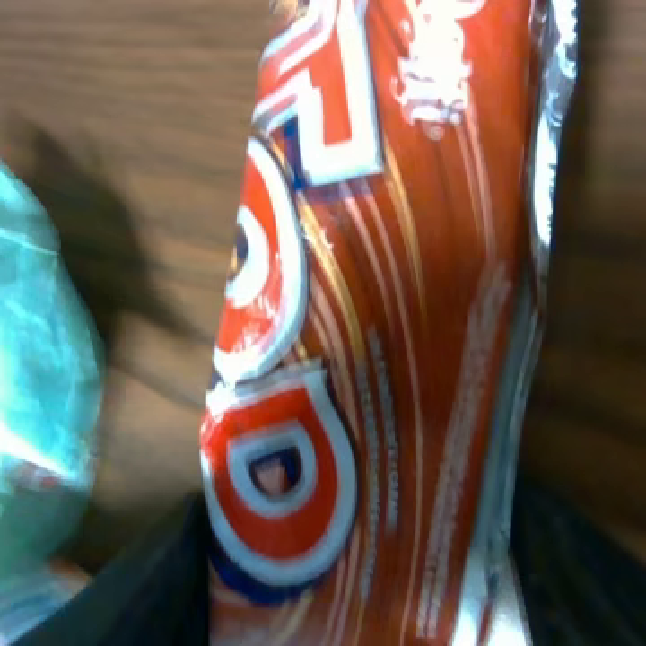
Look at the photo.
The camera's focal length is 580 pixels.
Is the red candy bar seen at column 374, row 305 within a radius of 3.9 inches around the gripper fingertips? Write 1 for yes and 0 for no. 1
